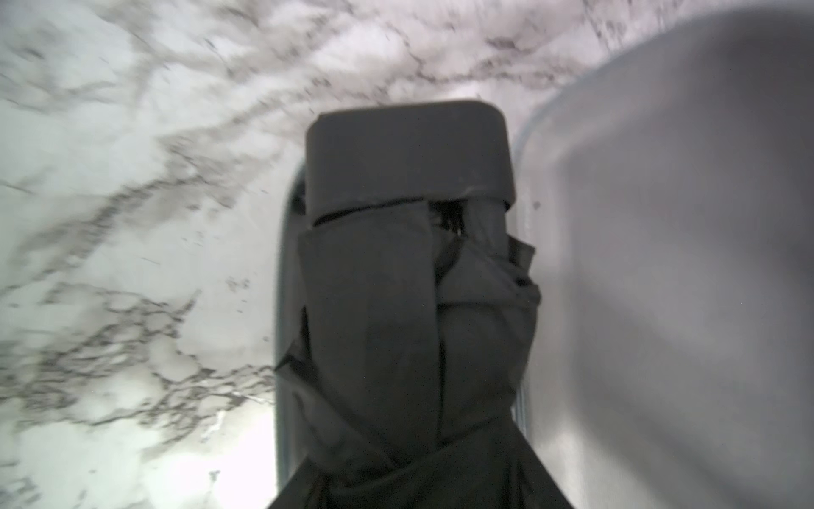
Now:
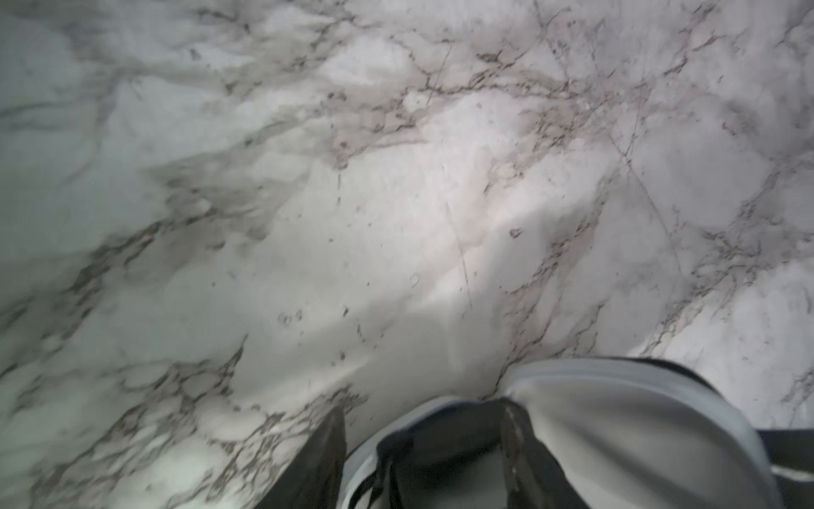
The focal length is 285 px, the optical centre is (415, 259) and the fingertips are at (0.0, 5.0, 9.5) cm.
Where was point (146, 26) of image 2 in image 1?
[182, 24]
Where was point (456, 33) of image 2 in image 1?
[464, 17]
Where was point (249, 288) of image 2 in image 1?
[210, 249]
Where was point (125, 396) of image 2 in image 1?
[107, 314]
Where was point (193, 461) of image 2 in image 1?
[139, 385]
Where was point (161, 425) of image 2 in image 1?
[125, 346]
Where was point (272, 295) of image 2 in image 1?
[227, 260]
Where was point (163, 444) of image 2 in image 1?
[122, 362]
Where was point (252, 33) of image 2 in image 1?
[259, 26]
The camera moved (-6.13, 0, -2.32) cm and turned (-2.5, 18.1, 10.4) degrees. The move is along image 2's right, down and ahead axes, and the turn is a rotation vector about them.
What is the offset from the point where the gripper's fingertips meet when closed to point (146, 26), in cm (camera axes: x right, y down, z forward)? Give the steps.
Same point in image 1: (182, 24)
Lens distortion: small
Corrected for the turn = (182, 24) rotated by (2.5, -18.1, -10.4) degrees = (-126, -40)
Shift in x = -126 − 146 = -272 px
Pixels from centre = -126 − 415 = -541 px
Depth = (focal length × move right − pixels from centre × move ahead) / shift = (285 × (-6.13) − (-541) × (-2.32)) / (-272) = (-1747.05 − 1255.12) / (-272) = -3002.17 / (-272) = 11.0 cm
Right of the camera ≈ -10.4 cm
Down from the camera ≈ -8.4 cm
Offset = (right, down, depth) − fingertips = (-10.4, -8.4, 11.0) − (0.0, 5.0, 9.5) = (-10.4, -13.4, 1.5) cm
Would the fingertips close on that exact spot? no
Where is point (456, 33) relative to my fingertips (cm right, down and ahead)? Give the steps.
Same point in image 1: (464, 17)
Lens distortion: small
Corrected for the turn = (464, 17) rotated by (2.5, -18.1, -10.4) degrees = (325, -7)
Shift in x = 325 − 456 = -131 px
Pixels from centre = 325 − 415 = -90 px
Depth = (focal length × move right − pixels from centre × move ahead) / shift = (285 × (-6.13) − (-90) × (-2.32)) / (-131) = (-1747.05 − 208.8) / (-131) = -1955.85 / (-131) = 14.9 cm
Right of the camera ≈ 2.1 cm
Down from the camera ≈ -11.1 cm
Offset = (right, down, depth) − fingertips = (2.1, -11.1, 14.9) − (0.0, 5.0, 9.5) = (2.1, -16.1, 5.4) cm
Would the fingertips close on that exact spot? no
